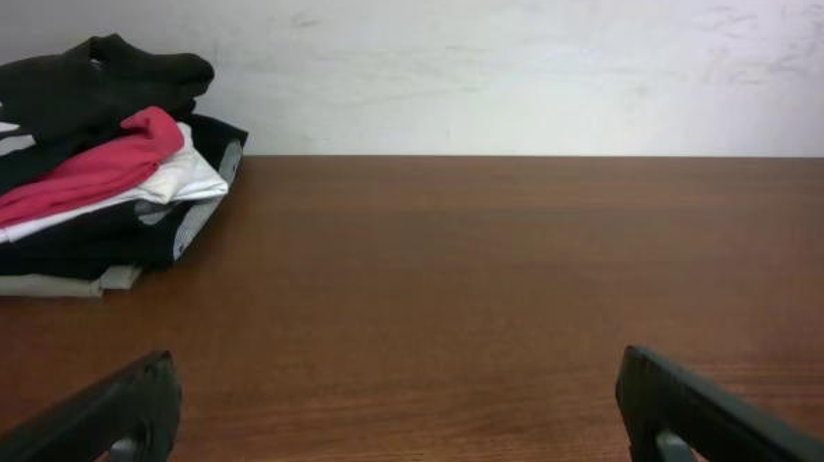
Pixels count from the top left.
How far from the tips of my gripper is the black fabric at pixel (x=67, y=94) in cm?
Answer:
41.9
